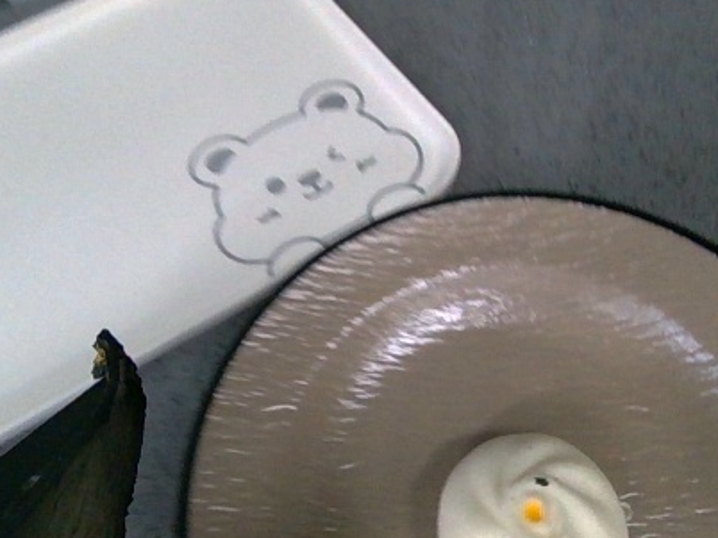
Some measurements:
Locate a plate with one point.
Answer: (388, 394)
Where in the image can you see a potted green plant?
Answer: potted green plant not visible
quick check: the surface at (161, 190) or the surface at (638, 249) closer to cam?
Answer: the surface at (638, 249)
